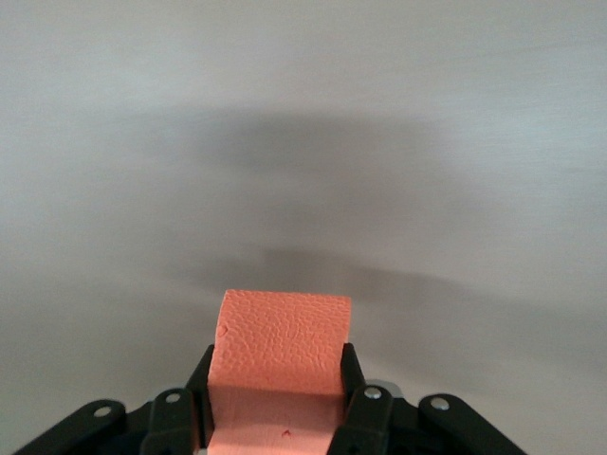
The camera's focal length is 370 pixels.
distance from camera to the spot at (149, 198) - 26.7cm.
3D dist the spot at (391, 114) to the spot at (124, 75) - 18.1cm.
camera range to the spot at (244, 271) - 26.1cm.
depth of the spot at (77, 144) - 26.9cm.
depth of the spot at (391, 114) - 21.2cm.
